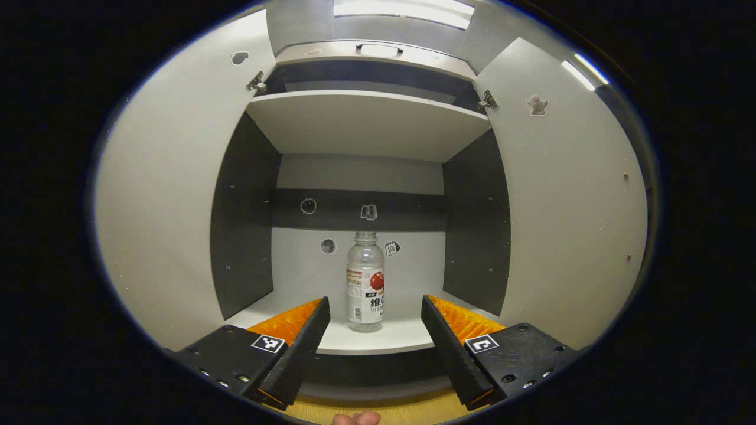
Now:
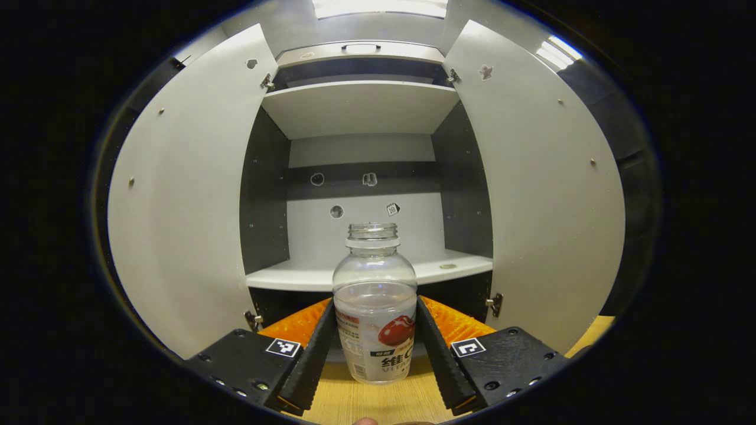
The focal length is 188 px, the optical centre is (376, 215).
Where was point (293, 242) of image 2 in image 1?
[277, 276]
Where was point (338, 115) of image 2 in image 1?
[341, 132]
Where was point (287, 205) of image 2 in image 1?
[272, 233]
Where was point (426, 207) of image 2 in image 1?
[428, 248]
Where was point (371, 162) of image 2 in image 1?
[372, 191]
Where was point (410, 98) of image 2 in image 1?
[432, 121]
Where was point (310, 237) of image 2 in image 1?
[296, 272]
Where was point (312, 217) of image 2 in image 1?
[300, 249]
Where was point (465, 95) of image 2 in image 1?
[499, 126]
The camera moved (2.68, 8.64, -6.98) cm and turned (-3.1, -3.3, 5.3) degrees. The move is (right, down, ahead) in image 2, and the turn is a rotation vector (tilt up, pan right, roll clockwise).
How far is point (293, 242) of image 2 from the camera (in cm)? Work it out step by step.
In image 1: (277, 276)
Lens distortion: too large to triangulate
Estimated depth ≈ 52.0 cm
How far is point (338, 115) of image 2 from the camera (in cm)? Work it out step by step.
In image 1: (341, 132)
Lens distortion: too large to triangulate
Estimated depth ≈ 43.2 cm
